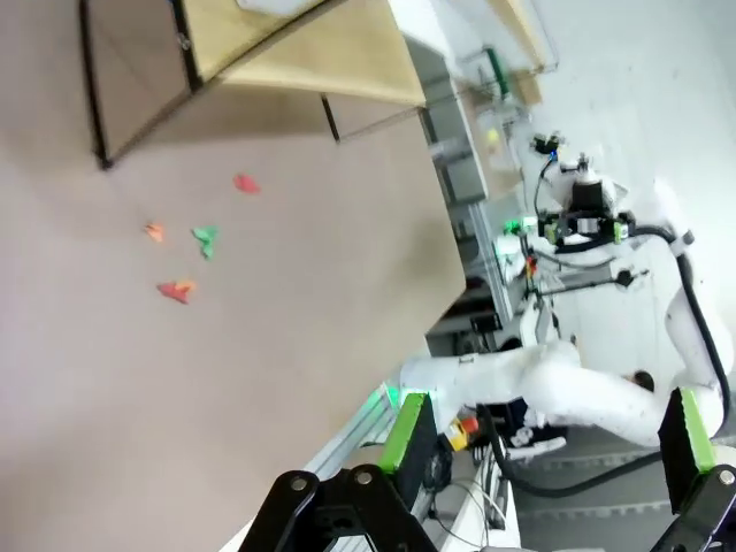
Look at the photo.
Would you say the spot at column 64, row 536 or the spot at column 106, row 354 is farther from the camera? the spot at column 106, row 354
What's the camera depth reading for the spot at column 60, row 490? 0.246 m
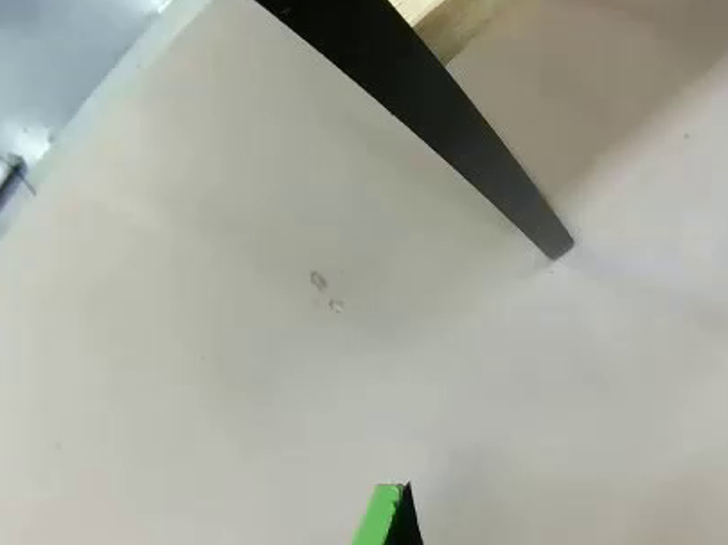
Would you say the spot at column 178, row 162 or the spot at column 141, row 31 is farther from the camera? the spot at column 141, row 31
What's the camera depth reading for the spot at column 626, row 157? 0.236 m
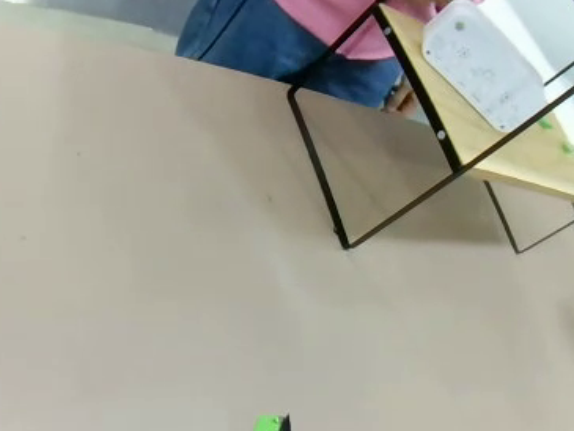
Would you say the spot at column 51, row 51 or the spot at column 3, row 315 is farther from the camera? the spot at column 51, row 51
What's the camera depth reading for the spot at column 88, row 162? 0.522 m
